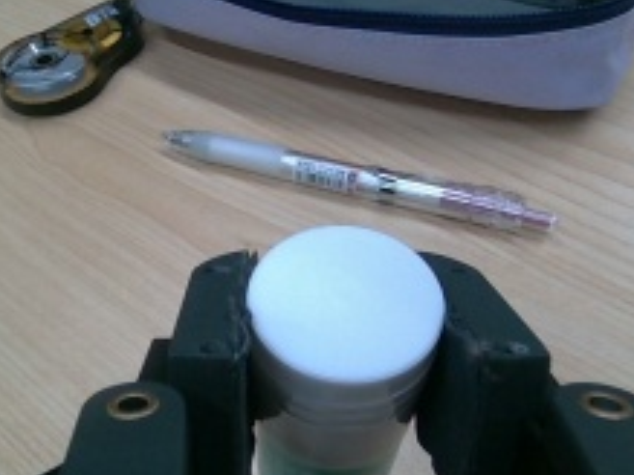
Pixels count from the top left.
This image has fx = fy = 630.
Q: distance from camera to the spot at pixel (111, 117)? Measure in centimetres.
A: Approximately 26.9 centimetres.
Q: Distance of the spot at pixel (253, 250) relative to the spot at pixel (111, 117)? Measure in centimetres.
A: Roughly 10.3 centimetres.
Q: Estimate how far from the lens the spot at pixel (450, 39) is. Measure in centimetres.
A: Estimated at 22.3 centimetres.
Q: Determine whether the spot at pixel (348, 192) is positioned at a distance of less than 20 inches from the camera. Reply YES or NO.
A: YES
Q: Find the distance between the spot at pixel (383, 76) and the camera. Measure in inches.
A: Close to 9.6 inches.
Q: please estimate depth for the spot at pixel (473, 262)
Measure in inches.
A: The spot at pixel (473, 262) sits about 8.2 inches away.
